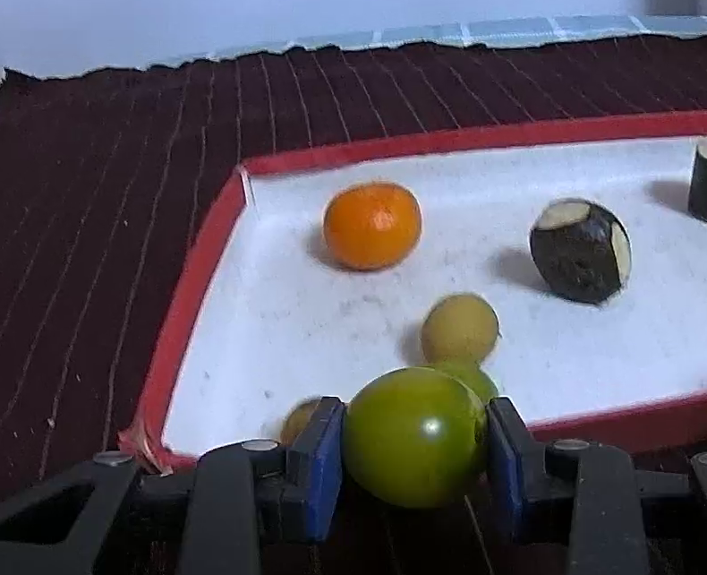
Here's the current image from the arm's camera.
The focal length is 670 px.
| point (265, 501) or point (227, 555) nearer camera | point (227, 555) |
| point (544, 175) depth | 13.3 in |
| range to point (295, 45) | 26.4 in |
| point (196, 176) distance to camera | 16.4 in |
